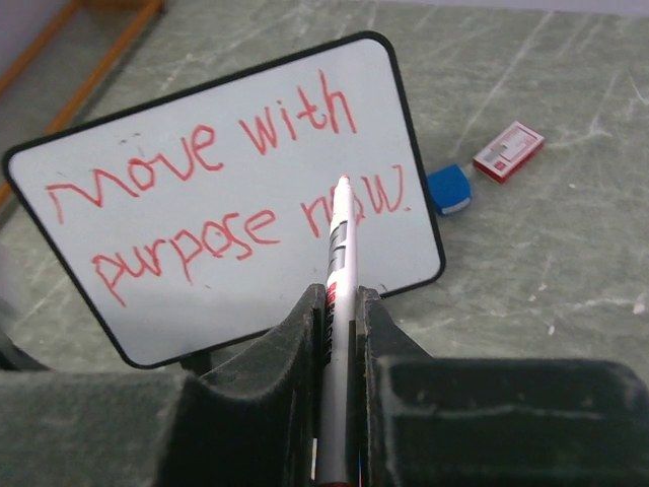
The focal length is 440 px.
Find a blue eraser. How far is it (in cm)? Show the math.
Location: (448, 189)
Endpoints: (442, 169), (459, 210)
Apparent span = √((459 - 442)² + (210 - 169)²) = 44 px
True span ≈ 4.6 cm
Depth = focal length · true span / apparent span = 440 · 4.6 / 44 = 46.0 cm
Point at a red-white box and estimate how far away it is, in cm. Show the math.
Location: (508, 151)
Endpoints: (496, 138), (521, 165)
Apparent span = √((521 - 496)² + (165 - 138)²) = 37 px
True span ≈ 3.9 cm
Depth = focal length · true span / apparent span = 440 · 3.9 / 37 = 46.4 cm
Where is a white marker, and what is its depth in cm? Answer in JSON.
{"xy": [340, 238], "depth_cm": 15.8}
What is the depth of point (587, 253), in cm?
40.2
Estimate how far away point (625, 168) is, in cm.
43.7
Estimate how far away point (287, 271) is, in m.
0.37
